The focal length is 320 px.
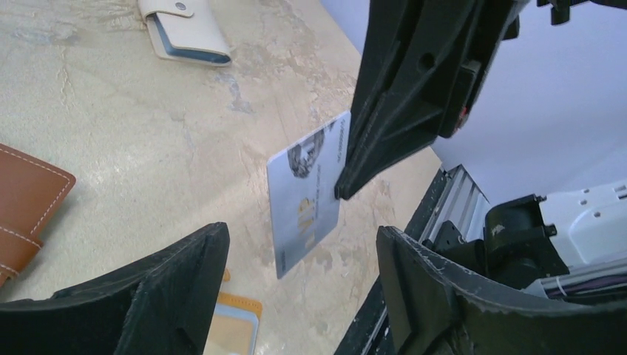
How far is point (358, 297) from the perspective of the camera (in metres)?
0.33

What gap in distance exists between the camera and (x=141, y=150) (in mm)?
259

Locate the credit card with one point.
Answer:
(307, 196)

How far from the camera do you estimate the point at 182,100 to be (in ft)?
1.01

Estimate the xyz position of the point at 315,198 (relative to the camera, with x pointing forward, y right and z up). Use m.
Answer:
(0.166, -0.001, -0.010)

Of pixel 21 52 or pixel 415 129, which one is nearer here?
pixel 415 129

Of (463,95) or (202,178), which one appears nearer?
(463,95)

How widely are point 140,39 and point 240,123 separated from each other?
124 mm

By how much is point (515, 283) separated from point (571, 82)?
37.6 centimetres

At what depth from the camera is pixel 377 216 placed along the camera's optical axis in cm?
41.6

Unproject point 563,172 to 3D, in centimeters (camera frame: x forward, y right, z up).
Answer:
(57.1, 44.4, 1.1)

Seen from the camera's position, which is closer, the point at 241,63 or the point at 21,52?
the point at 21,52

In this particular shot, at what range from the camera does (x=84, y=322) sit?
0.06 m

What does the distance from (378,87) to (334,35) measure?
469 millimetres

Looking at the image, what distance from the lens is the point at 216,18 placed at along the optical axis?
1.293 ft

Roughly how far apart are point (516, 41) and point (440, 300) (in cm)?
60.1

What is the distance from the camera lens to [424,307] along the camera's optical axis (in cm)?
8.7

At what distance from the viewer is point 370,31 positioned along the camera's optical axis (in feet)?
0.54
